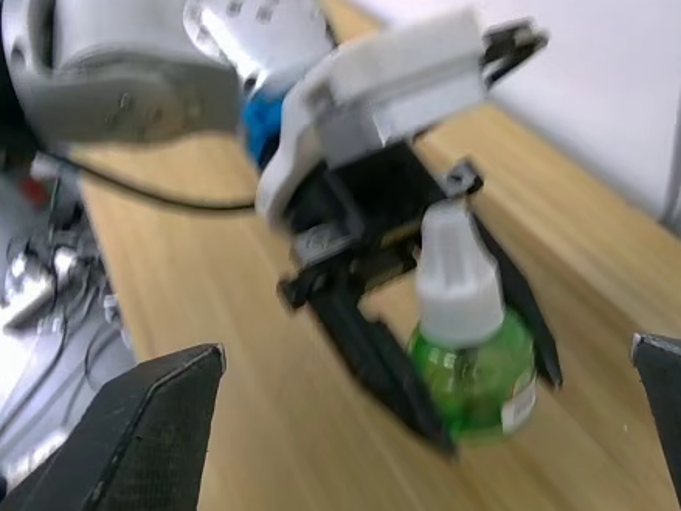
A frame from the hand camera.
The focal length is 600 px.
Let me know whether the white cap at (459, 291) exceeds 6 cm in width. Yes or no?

no

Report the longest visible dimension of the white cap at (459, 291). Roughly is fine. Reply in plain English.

Probably 5 cm.

